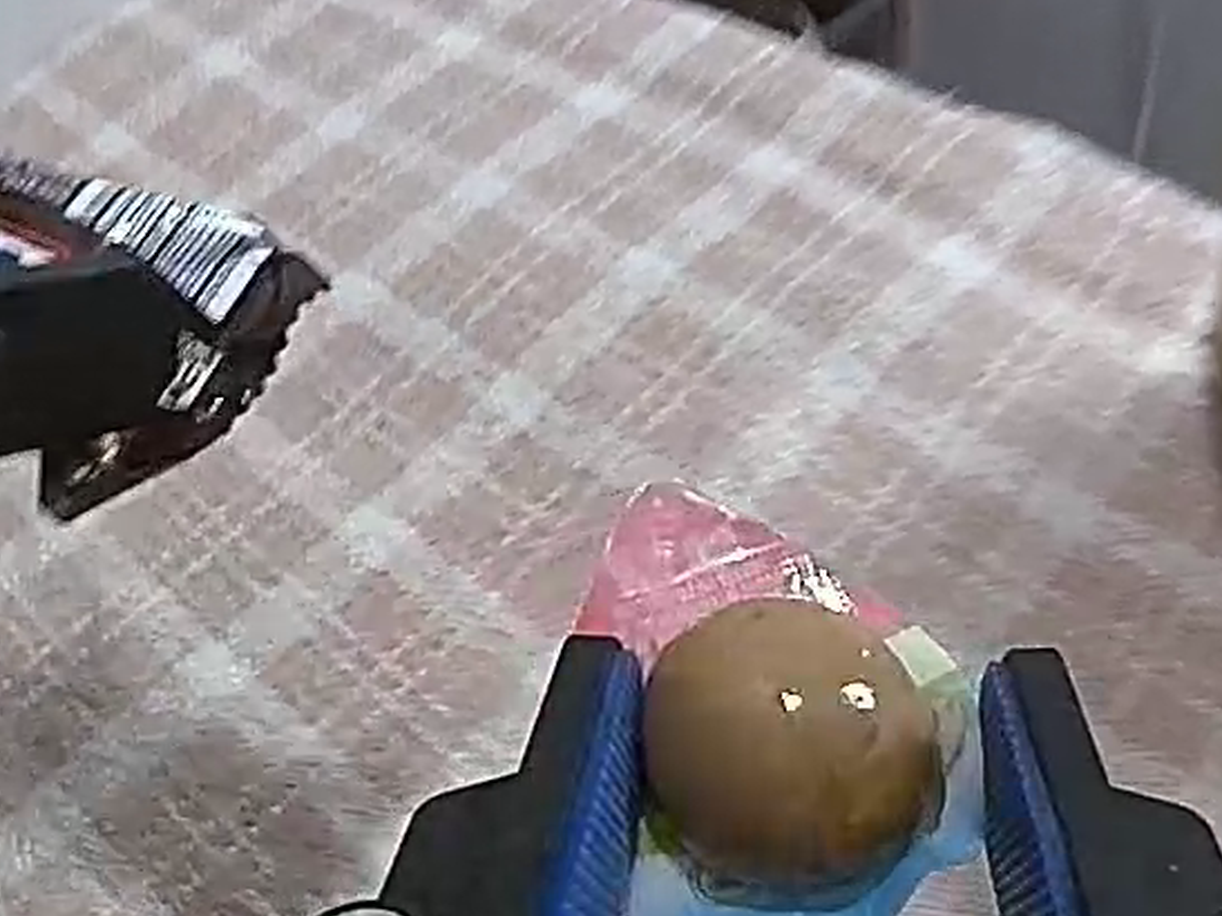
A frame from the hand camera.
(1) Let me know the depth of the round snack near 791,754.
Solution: I'd estimate 11.0 cm.
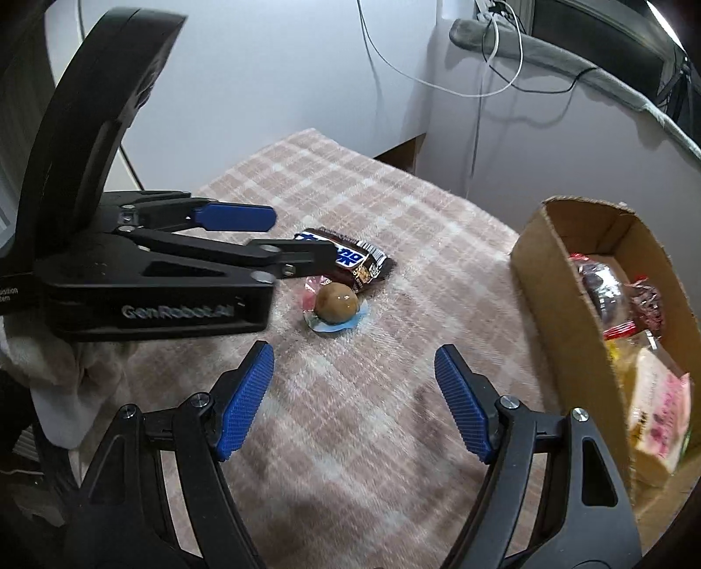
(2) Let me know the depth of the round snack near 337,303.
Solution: I'd estimate 16.3 cm.
